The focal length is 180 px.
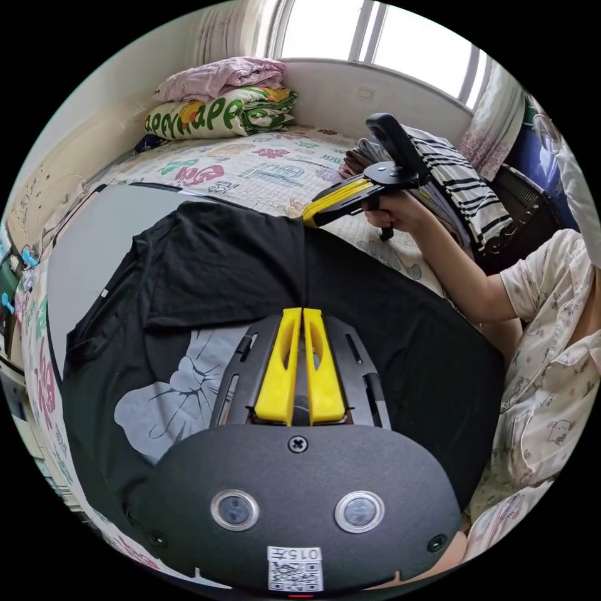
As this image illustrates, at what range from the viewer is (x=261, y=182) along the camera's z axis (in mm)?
504

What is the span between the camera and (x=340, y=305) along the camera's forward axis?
30.3 cm

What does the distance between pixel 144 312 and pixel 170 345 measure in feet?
0.31

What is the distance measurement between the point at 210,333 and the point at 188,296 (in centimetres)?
8.3

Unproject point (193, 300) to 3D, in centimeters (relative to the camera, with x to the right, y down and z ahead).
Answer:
(-18.8, -1.2, 27.1)

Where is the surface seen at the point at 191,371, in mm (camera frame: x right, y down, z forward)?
(-168, 98, 228)

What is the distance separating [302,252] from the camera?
1.103 ft

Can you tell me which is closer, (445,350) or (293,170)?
(445,350)

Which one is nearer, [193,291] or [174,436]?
[174,436]

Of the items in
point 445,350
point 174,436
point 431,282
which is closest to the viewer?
point 174,436

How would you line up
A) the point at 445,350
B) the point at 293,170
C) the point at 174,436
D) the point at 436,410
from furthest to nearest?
the point at 293,170
the point at 445,350
the point at 436,410
the point at 174,436

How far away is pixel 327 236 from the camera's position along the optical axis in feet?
1.24

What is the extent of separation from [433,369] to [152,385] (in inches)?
19.72

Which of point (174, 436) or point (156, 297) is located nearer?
point (174, 436)

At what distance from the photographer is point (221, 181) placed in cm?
49.3

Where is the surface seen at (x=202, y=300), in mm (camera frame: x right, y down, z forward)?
(-170, -11, 273)

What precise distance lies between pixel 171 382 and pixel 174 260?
0.23 m

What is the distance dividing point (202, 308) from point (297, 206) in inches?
14.66

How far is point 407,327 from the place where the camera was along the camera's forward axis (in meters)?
0.30

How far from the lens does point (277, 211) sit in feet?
1.40

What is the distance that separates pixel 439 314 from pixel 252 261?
42.4 cm

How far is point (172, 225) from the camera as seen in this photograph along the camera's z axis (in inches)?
13.19

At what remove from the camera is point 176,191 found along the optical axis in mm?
444
